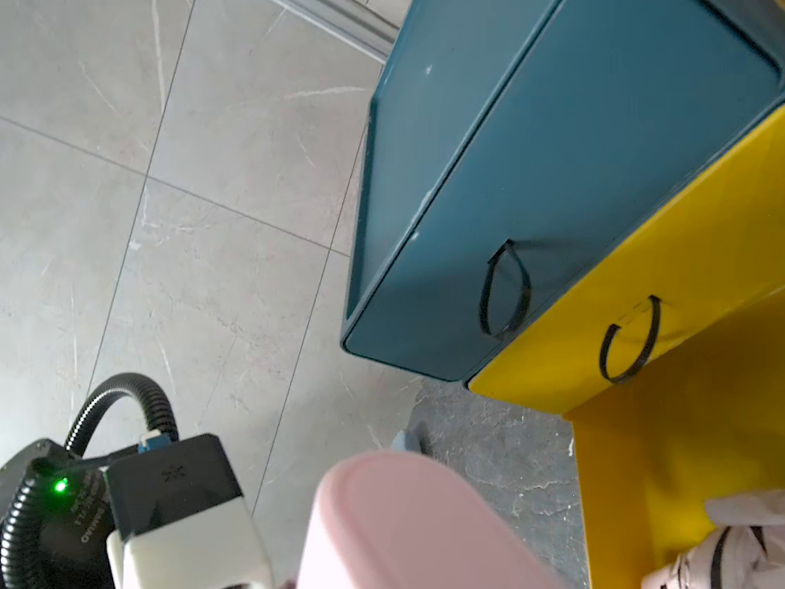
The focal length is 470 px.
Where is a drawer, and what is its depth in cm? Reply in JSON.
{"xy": [635, 89], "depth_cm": 13.8}
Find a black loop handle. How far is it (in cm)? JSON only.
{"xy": [640, 363], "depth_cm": 21.3}
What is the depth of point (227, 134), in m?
0.643
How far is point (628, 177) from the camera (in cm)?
16.2
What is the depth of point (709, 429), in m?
0.286
